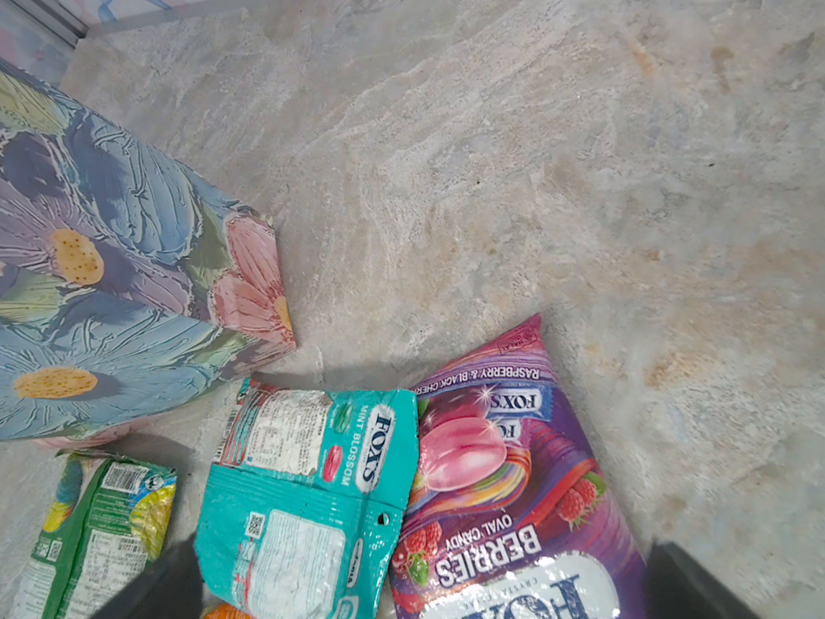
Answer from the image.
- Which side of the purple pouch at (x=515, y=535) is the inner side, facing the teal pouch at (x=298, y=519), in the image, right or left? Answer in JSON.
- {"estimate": "left"}
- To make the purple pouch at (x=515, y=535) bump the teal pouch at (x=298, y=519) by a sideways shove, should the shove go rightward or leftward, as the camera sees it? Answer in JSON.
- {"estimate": "leftward"}
